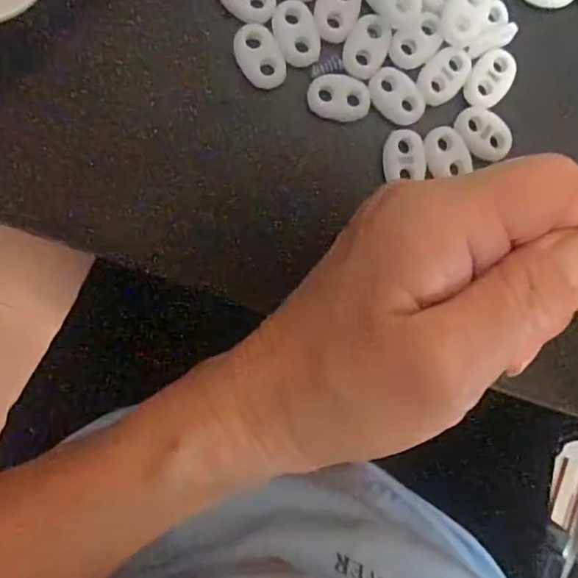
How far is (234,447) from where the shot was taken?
164 millimetres

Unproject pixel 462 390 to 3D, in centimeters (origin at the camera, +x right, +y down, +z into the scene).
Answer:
(4.2, 2.5, 14.2)

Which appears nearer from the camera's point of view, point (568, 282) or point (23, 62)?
point (568, 282)

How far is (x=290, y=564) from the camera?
0.851 feet

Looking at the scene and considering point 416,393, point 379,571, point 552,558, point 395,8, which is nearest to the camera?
point 416,393

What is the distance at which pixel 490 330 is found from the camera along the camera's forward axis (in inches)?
5.59

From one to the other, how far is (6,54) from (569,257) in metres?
0.192

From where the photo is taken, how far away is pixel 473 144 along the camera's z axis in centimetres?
21.7

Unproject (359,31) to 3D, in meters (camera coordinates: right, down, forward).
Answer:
(0.025, -0.092, 0.210)

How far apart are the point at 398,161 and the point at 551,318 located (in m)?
0.088

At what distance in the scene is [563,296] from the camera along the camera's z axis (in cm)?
15.1

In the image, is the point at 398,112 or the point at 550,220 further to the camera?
the point at 398,112

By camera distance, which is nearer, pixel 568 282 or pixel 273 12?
pixel 568 282

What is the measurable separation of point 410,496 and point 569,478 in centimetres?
45.8

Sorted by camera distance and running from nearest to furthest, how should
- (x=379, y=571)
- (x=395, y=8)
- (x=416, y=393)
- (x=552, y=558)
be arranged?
1. (x=416, y=393)
2. (x=395, y=8)
3. (x=379, y=571)
4. (x=552, y=558)

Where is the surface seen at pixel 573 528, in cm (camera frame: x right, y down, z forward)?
(34.6, 29.0, 71.6)

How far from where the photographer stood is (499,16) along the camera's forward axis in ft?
0.712

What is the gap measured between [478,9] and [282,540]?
0.229 m

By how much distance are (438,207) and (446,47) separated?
9.7cm

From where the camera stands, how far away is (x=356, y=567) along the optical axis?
0.269m

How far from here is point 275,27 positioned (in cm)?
20.8

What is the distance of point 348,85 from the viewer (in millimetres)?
212

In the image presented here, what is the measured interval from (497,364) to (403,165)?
9.4 centimetres
